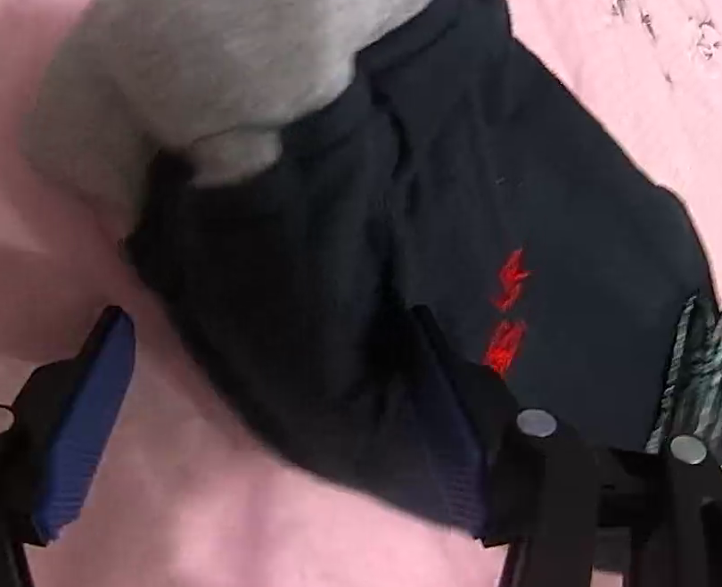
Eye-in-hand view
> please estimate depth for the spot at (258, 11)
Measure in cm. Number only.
8.6
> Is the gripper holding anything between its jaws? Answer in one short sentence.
No, its jaws are open and not gripping anything.
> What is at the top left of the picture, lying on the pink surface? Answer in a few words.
A piece of grey fabric
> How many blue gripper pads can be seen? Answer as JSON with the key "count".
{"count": 2}
